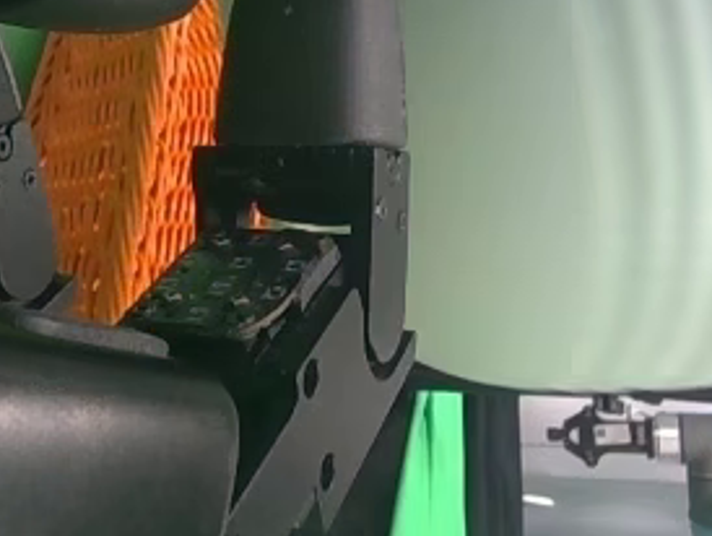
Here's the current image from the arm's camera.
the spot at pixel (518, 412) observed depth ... 1.44 m
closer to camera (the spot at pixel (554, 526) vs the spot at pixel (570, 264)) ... The spot at pixel (570, 264)
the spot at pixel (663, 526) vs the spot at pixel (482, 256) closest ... The spot at pixel (482, 256)
